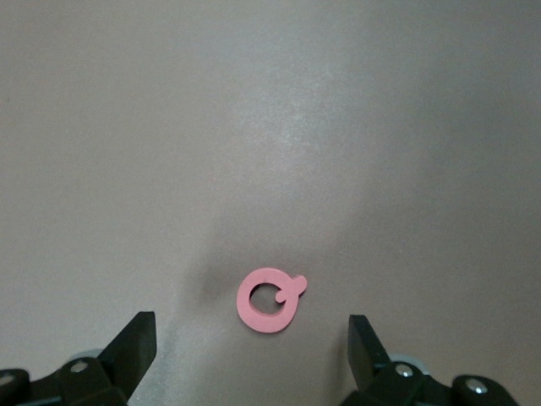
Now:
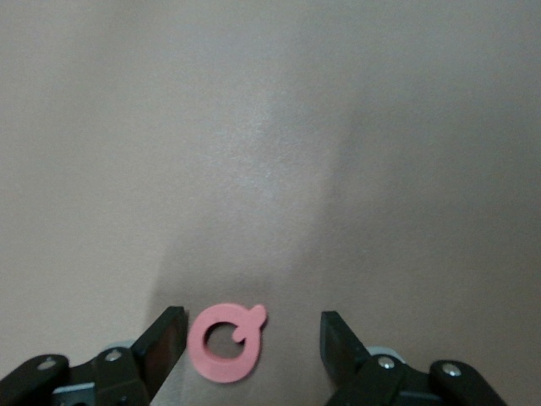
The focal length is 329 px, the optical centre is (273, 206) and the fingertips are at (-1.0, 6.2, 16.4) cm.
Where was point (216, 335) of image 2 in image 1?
[260, 292]
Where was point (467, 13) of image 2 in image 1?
out of view
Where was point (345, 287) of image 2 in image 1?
[378, 277]
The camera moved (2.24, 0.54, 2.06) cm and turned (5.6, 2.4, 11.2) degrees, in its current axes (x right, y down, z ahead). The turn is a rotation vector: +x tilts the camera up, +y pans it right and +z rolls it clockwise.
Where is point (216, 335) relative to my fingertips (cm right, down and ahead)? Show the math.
In image 1: (260, 292)
Lens distortion: small
Corrected for the turn = (260, 292) rotated by (-5.6, -2.4, -11.2) degrees = (266, 330)
Parallax in x = 266 - 216 = 50 px
Pixels from centre = 266 - 273 = -7 px
Depth = (focal length · move right - pixels from centre · move ahead) / parallax = (329 · 2.24 - (-7) · 2.06) / 50 = (736.96 - (-14.42)) / 50 = 751.38 / 50 = 15.0 cm
Right of the camera = (x - centre x) · depth / focal length = (216 - 273) · 15.0 / 329 = -2.6 cm
Down from the camera = (y - centre y) · depth / focal length = (335 - 206) · 15.0 / 329 = 5.9 cm
Offset = (right, down, depth) - fingertips = (-2.6, 5.9, 15.0) - (-1.0, 6.2, 16.4) = (-1.6, -0.3, -1.4) cm
If I closed now, would that point be between the fingertips? yes
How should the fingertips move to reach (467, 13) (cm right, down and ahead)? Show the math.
In image 1: out of view, so can't triangulate
Depth ≈ 17.4 cm
Right of the camera ≈ 10.4 cm
Down from the camera ≈ -10.3 cm
Offset = (right, down, depth) - fingertips = (10.4, -10.3, 17.4) - (-1.0, 6.2, 16.4) = (11.4, -16.5, 1.0) cm
If I closed now, would that point be between the fingertips? no
